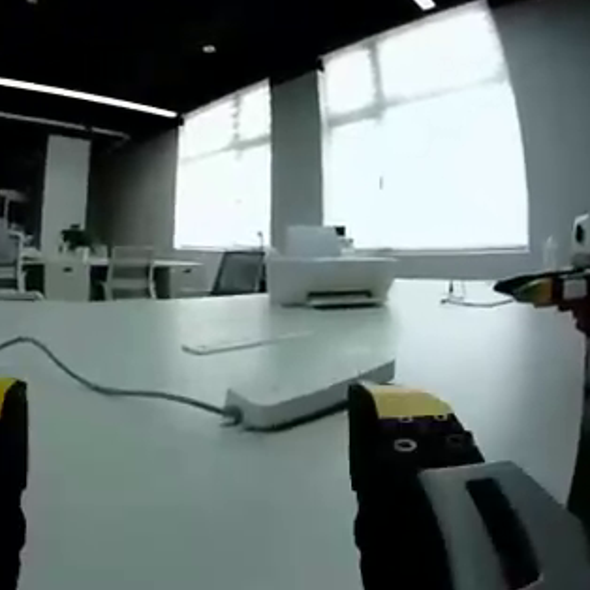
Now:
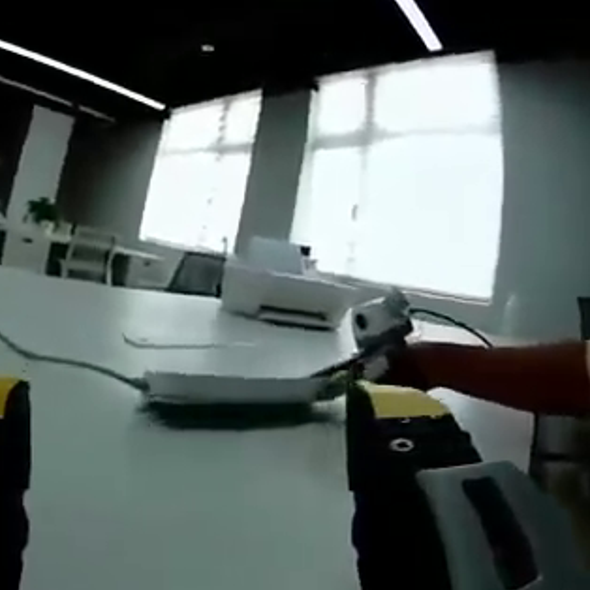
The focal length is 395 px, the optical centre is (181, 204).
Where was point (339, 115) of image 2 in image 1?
[347, 91]
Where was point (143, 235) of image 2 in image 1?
[178, 244]
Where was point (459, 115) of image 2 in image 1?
[464, 70]
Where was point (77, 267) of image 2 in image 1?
[120, 287]
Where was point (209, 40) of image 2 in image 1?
[209, 41]
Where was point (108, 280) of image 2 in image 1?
[152, 294]
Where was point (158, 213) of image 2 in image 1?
[189, 220]
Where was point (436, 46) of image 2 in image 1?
[429, 4]
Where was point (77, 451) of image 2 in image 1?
[171, 463]
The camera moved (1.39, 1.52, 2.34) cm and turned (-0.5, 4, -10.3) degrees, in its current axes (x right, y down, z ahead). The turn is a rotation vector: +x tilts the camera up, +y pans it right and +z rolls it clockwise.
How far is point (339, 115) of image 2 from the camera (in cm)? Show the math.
Match in image 1: (347, 91)
Lens distortion: too large to triangulate
Depth by eye: about 320.3 cm
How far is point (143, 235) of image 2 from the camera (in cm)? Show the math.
Match in image 1: (178, 244)
Lens distortion: small
Corrected for the turn = (178, 244) rotated by (0.5, -4, 10.3) degrees = (144, 237)
Disparity in y = 237 - 235 = 2 px, too small to triangulate
Depth by eye: about 505.7 cm
